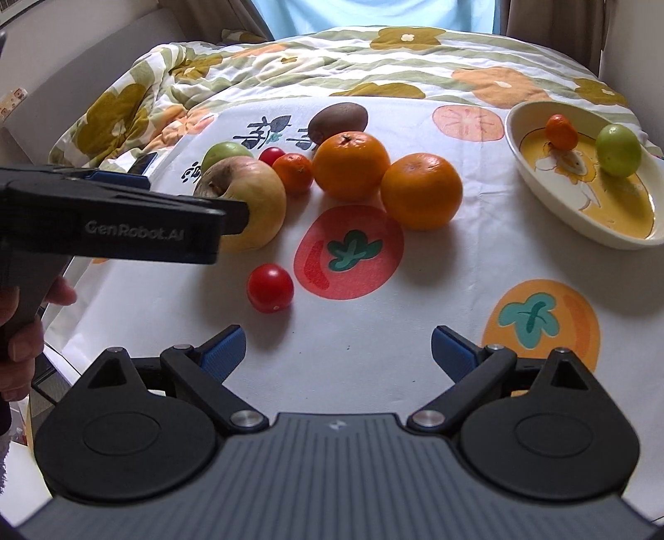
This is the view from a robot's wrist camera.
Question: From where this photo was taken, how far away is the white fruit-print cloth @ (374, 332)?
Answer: Approx. 0.183 m.

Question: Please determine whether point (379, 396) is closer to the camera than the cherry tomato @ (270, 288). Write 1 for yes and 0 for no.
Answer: 1

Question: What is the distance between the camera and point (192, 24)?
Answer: Approx. 1.226 m.

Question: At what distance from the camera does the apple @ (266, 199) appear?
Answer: Approx. 0.199 m.

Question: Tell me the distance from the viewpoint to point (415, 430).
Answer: Approx. 0.055 m.

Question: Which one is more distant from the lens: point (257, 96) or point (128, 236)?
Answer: Point (257, 96).

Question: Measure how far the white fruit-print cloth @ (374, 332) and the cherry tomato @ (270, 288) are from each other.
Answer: Approx. 0.069 m.

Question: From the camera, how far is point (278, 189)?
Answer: Approx. 0.208 m.

